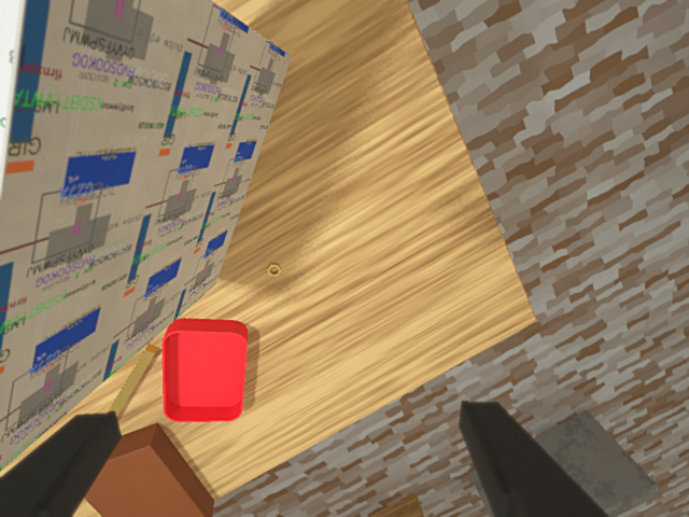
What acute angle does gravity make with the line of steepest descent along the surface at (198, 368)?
Approximately 90°.
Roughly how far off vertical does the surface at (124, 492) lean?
Approximately 90°.
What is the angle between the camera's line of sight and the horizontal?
Approximately 64°.
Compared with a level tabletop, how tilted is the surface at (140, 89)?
Approximately 72°.
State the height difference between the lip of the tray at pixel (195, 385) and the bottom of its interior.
Approximately 17 millimeters.
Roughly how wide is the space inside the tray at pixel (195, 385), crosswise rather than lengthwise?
Approximately 62 millimeters.
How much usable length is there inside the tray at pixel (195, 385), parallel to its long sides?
Approximately 90 millimeters.
